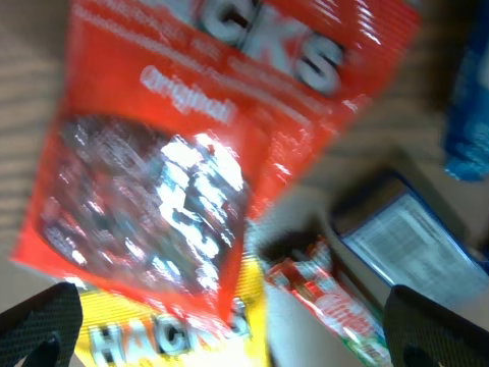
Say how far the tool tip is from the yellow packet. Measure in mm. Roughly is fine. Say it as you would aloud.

One hundred fourteen millimetres.

